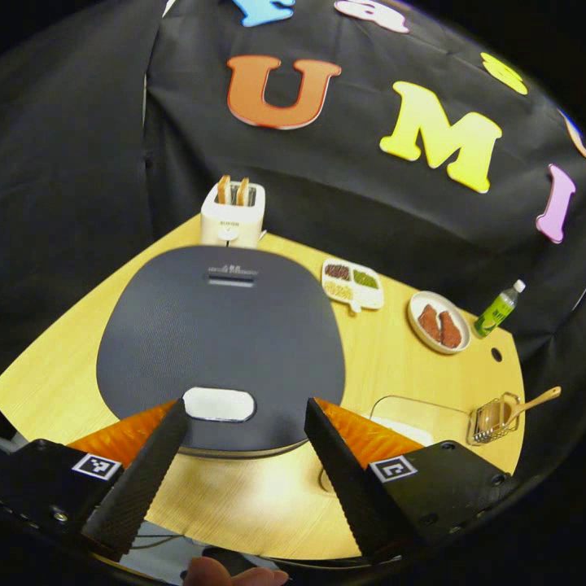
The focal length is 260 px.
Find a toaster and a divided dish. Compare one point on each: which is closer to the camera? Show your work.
Toaster: at (233, 216), depth ≈ 43.4 cm
Divided dish: at (354, 282), depth ≈ 58.4 cm
Compare the depths: 43.4 < 58.4
Closer: toaster
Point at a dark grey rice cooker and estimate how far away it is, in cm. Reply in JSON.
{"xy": [221, 334], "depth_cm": 22.6}
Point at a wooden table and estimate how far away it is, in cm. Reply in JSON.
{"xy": [62, 382], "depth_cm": 29.6}
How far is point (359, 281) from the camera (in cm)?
59.1
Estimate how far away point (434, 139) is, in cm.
44.2
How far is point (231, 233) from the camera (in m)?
0.452
